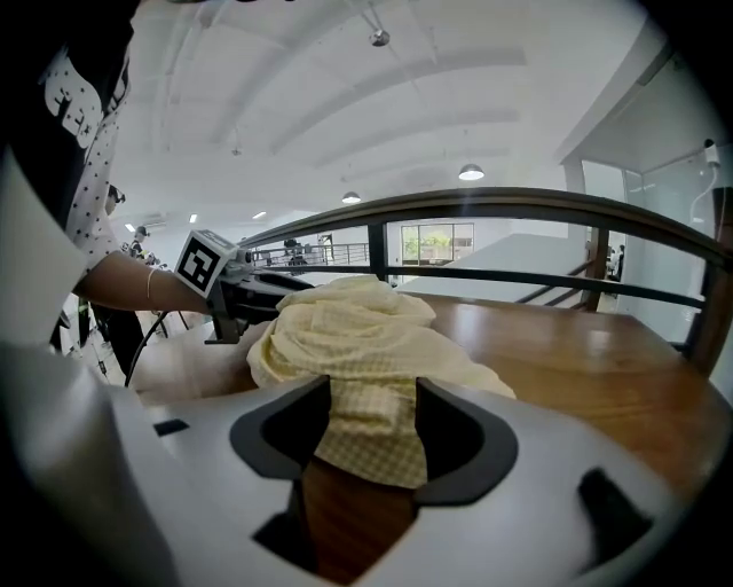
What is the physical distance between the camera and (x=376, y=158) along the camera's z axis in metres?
4.257

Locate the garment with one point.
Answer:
[368,429]

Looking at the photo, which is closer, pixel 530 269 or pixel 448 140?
pixel 530 269

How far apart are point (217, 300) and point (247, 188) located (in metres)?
5.426

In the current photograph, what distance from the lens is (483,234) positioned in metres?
6.130

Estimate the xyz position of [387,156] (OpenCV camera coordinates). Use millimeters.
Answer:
(455, -3917, 4150)

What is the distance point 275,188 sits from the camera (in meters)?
4.145

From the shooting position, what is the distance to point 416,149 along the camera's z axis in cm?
376.7

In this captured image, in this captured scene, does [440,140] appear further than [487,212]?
Yes

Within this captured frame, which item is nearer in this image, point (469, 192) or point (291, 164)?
point (469, 192)

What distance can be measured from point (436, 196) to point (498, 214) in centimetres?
17.5

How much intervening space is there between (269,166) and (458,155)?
17.043 ft

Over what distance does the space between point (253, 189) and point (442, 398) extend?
5677mm

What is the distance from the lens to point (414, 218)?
493mm

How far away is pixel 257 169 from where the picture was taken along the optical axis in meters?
3.509

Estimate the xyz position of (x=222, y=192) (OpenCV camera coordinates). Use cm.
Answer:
(-379.1, -261.4, 322.3)

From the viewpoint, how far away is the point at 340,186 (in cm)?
555.0

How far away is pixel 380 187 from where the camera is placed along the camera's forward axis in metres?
5.976
